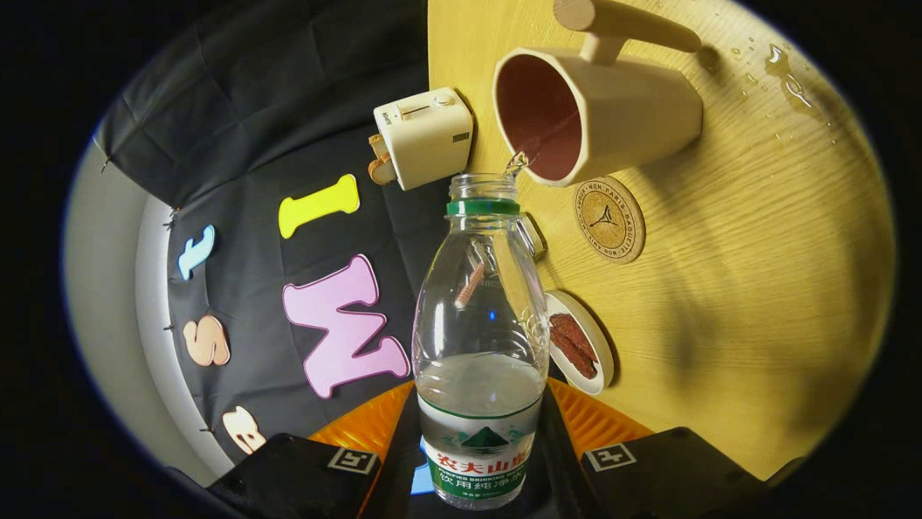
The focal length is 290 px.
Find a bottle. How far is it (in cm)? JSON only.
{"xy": [482, 323], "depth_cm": 10.2}
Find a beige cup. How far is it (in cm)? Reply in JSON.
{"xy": [599, 114], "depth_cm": 8.7}
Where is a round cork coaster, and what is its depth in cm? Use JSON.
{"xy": [606, 208], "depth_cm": 26.3}
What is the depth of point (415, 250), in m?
0.709
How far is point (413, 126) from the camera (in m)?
0.409
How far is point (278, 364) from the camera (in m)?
0.599
